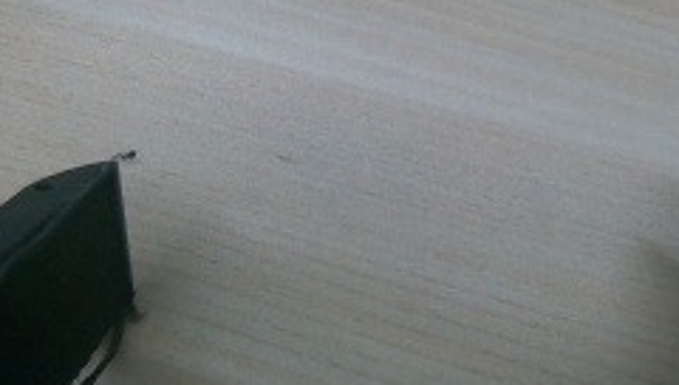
The extra depth of the point at column 377, row 89 over the point at column 510, row 380 is 21 mm.
Measured from the camera, the point at column 343, row 117 is 114 mm away.
Measured from the camera, the point at column 618, row 329 is 98 mm away.
Seen from the camera, the point at column 18, row 159 lies at a depth of 112 mm.
